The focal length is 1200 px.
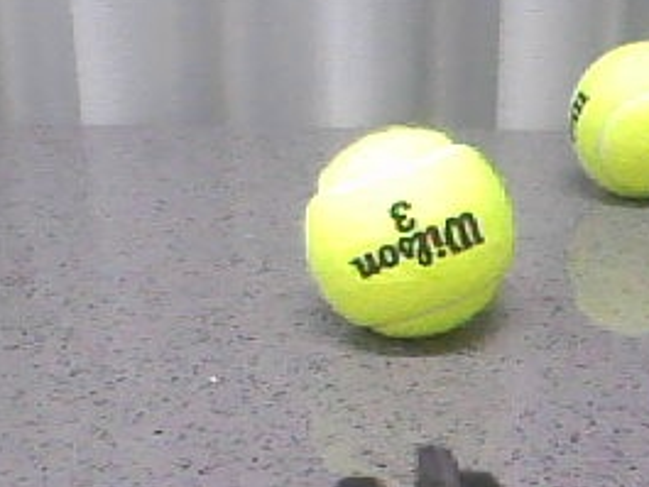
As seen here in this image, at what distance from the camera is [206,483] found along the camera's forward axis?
302mm

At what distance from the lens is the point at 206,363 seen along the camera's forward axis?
0.370 meters

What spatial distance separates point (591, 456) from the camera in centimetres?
31.1

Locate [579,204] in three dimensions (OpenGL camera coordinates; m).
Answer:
(0.109, 0.017, -0.511)

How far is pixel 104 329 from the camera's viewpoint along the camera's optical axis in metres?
0.397

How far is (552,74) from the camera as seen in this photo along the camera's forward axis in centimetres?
61.2

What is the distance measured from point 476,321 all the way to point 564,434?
79 mm

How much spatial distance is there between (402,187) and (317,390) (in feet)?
0.212

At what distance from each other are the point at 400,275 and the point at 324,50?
0.923ft

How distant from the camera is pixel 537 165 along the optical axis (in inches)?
22.40

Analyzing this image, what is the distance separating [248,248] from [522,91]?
0.211 m

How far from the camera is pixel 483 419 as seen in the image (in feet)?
1.086

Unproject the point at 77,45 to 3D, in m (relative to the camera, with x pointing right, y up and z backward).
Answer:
(-0.125, 0.100, -0.629)

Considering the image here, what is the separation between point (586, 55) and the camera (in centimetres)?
61.9

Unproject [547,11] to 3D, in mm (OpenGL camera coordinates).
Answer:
(111, 115, -597)

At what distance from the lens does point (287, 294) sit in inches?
16.51
